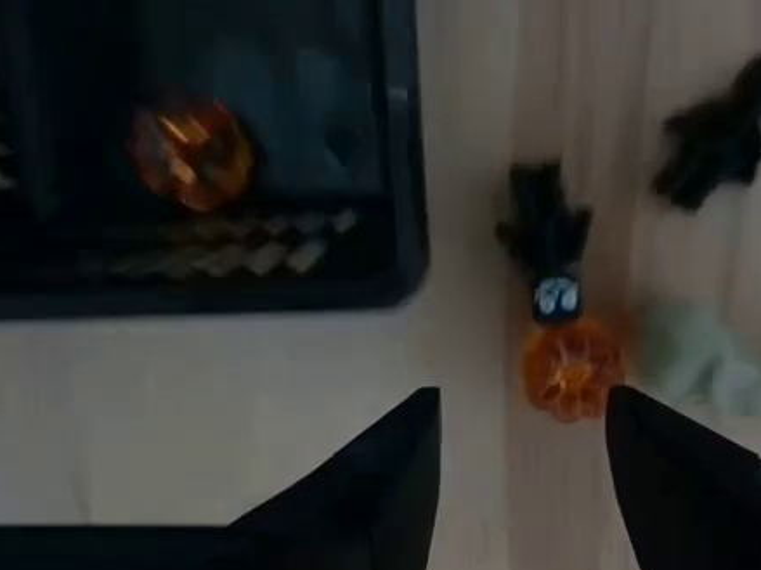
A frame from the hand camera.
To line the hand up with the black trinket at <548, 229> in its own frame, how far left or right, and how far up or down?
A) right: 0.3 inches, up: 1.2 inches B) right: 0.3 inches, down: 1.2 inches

A) right: 0.3 inches, up: 1.2 inches

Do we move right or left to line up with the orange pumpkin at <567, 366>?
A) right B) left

A) right

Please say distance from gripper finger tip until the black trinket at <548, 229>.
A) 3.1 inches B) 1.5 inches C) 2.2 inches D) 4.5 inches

B) 1.5 inches

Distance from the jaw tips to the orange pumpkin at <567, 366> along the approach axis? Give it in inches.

0.8 inches.

